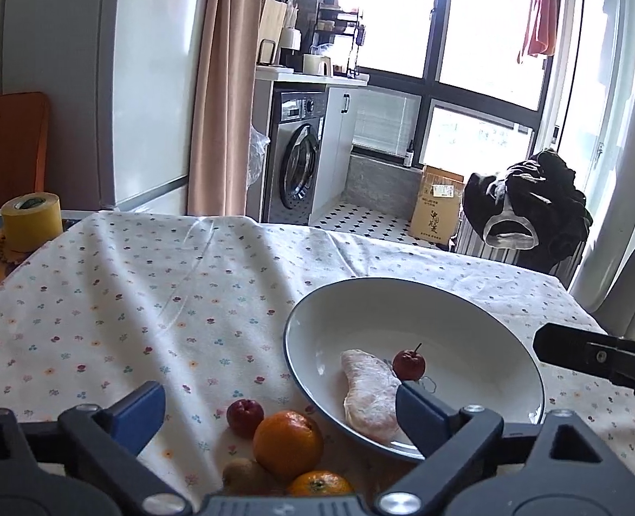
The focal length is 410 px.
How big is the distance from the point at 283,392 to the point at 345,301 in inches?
4.07

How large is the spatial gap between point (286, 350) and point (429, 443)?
0.541ft

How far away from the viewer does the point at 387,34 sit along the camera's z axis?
252.0 cm

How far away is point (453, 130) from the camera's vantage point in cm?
262.7

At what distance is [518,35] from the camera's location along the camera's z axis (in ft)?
6.915

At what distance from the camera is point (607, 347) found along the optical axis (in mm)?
136

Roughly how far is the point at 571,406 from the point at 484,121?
2.635 meters

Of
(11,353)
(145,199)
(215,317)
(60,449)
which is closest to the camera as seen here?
(60,449)

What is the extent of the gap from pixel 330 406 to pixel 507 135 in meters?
2.764

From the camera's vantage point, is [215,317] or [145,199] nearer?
[215,317]

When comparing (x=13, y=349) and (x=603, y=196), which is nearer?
(x=13, y=349)

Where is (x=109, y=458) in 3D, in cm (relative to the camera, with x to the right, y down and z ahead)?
(-4.1, 3.9, 6.5)

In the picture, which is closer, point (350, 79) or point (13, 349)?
point (13, 349)

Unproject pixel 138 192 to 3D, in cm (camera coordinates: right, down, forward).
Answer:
(-47.0, -18.2, 98.7)

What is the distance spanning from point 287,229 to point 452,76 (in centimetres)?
246.6

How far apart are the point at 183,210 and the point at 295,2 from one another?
6.869ft

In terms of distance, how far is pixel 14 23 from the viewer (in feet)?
2.549

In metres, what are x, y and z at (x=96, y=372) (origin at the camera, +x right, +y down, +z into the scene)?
(-0.161, 0.082, 0.254)

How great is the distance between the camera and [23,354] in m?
0.248

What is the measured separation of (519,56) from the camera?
1884mm

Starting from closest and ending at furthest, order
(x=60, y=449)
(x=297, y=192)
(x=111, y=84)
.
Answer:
1. (x=60, y=449)
2. (x=111, y=84)
3. (x=297, y=192)

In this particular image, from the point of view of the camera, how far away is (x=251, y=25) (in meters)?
1.115

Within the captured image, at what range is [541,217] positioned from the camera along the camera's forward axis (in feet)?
3.574
